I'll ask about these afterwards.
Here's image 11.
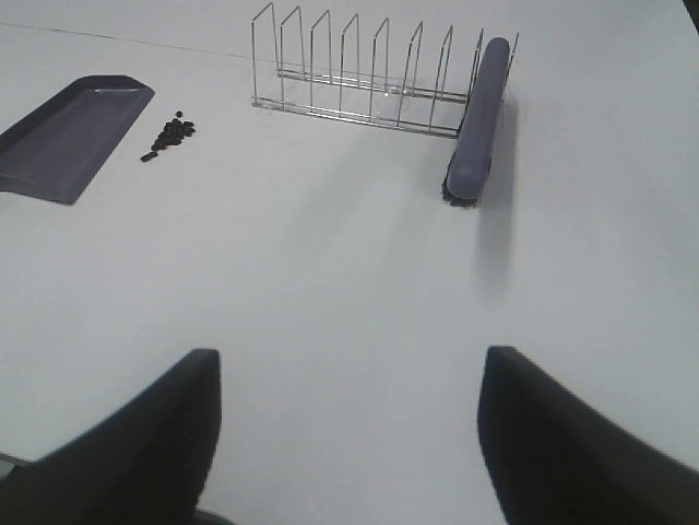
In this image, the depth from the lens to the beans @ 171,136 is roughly 61.8 cm.
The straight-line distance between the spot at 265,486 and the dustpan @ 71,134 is 46.0 cm.
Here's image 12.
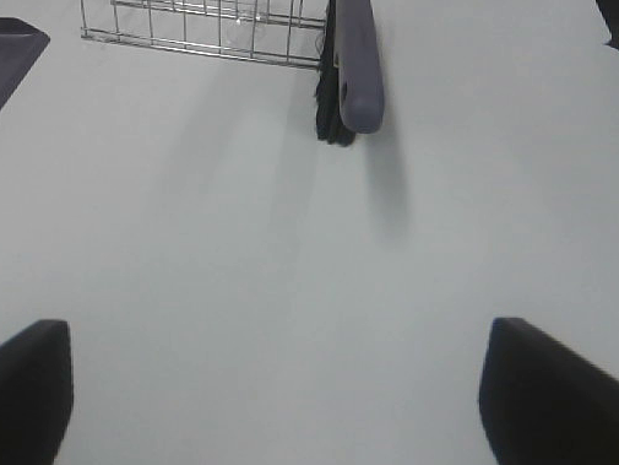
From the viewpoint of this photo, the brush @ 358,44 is 45.7 cm away.
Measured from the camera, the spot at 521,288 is 46.1 cm away.
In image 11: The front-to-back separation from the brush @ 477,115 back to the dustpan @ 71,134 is 11.6 cm.
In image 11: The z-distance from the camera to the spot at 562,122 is 65.9 cm.
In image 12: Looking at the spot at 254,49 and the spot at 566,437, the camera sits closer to the spot at 566,437.
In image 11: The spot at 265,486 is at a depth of 34.9 cm.
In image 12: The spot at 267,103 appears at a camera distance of 58.6 cm.
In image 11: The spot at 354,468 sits 35.8 cm from the camera.
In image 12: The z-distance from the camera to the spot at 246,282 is 44.0 cm.
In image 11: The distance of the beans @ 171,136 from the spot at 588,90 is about 52.6 cm.
